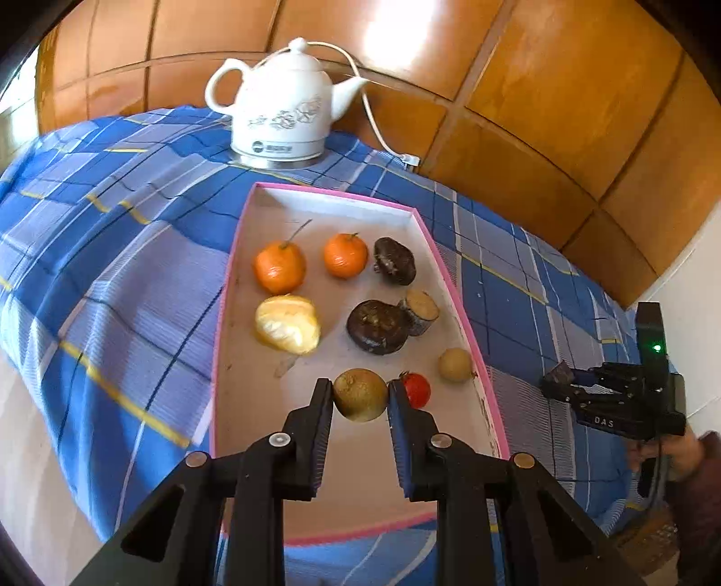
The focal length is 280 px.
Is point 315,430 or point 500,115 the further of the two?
point 500,115

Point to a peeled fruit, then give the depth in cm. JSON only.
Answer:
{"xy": [287, 324], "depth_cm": 17.7}

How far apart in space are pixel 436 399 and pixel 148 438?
21.1 centimetres

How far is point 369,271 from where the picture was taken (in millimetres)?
262

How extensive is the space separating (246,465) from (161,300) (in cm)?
17.8

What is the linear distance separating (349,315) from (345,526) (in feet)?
0.484

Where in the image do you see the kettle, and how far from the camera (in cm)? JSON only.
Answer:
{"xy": [282, 106], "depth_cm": 27.1}

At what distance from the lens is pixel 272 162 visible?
33.4 cm

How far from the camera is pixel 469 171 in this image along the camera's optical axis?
471 millimetres

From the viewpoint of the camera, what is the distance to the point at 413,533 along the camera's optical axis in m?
0.143

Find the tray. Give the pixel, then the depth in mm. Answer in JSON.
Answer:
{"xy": [440, 269], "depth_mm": 260}

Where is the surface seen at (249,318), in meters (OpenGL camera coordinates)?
(-0.081, -0.003, -0.196)

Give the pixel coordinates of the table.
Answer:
(113, 280)

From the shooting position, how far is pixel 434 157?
47.2 centimetres

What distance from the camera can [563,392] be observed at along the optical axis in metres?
0.223

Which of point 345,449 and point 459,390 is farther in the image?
point 459,390

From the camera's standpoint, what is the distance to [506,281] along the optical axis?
0.352 metres

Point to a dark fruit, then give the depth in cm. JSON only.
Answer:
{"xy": [395, 261], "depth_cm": 24.0}

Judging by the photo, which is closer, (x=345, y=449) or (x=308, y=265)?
(x=345, y=449)

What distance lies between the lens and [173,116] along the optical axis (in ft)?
1.342

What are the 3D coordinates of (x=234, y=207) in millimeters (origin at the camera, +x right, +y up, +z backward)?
(-137, 119, -269)

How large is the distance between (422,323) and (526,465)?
16.1 cm

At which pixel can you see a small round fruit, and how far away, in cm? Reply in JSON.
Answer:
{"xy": [455, 364], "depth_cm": 20.4}
